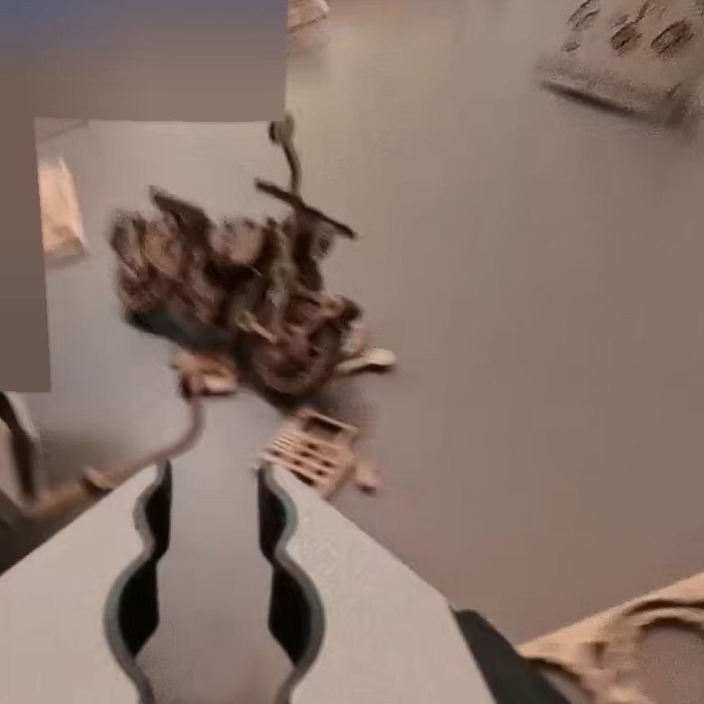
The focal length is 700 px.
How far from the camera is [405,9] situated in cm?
56.2

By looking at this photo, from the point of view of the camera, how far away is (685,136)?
1.355 feet

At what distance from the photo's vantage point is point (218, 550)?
21.6cm

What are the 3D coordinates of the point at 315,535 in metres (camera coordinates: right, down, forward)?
(-0.006, 0.029, 0.106)

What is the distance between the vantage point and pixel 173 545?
0.22 metres

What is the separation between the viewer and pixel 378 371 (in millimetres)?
284

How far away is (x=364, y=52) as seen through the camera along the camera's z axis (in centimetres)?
51.5

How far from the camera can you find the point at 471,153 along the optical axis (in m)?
0.41

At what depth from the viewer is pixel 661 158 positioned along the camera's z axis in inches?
15.70

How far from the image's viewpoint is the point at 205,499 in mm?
232
